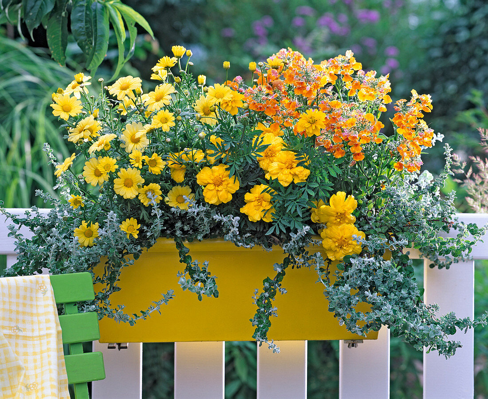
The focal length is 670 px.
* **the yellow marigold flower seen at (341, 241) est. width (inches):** 3
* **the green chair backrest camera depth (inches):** 41
